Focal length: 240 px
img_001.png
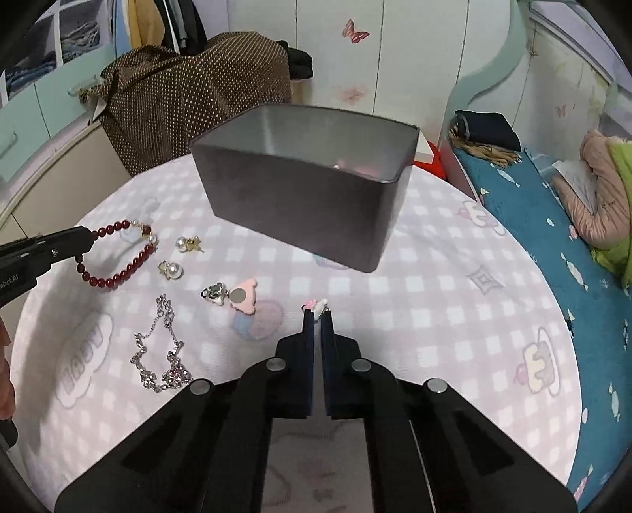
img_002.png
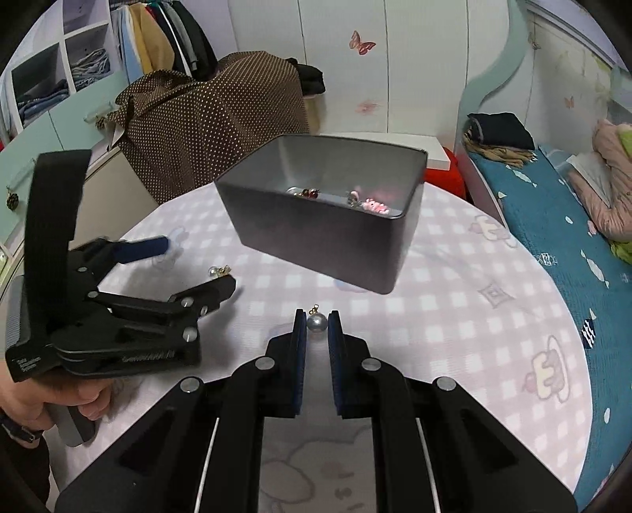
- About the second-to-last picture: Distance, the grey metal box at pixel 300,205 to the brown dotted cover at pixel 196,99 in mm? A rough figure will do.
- 528 mm
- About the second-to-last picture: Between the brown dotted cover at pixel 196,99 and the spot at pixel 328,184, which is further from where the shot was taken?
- the brown dotted cover at pixel 196,99
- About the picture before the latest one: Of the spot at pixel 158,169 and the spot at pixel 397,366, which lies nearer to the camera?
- the spot at pixel 397,366
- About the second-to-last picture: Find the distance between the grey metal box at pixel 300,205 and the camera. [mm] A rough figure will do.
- 136 mm
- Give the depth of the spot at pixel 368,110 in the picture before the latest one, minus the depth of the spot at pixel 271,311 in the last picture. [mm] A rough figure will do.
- 899 mm
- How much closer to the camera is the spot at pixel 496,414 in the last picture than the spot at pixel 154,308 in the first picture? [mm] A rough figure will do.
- 46 mm
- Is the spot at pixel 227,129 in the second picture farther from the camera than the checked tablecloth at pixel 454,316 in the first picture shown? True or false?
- true
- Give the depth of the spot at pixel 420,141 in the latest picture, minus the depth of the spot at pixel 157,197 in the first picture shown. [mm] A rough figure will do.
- 801 mm
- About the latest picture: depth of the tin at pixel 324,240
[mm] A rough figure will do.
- 153 mm
